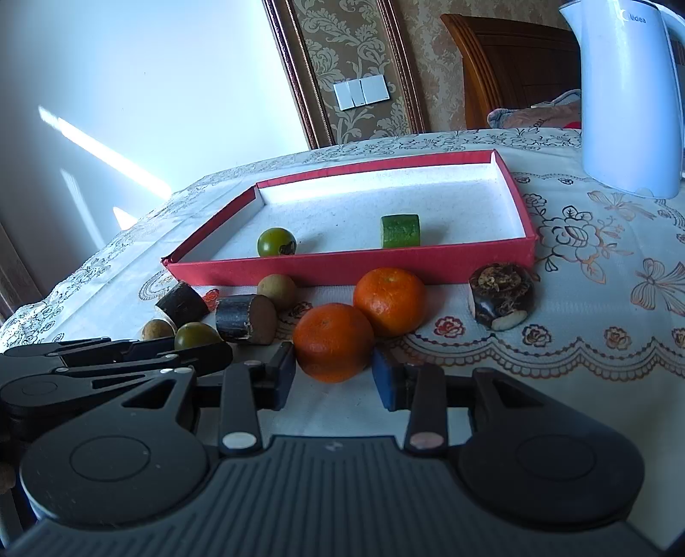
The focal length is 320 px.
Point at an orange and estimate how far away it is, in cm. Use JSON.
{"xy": [334, 335], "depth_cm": 13.5}
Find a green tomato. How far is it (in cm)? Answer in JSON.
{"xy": [274, 240], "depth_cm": 27.0}
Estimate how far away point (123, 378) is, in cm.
11.3
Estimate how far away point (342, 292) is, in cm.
23.2
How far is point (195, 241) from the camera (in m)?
0.335
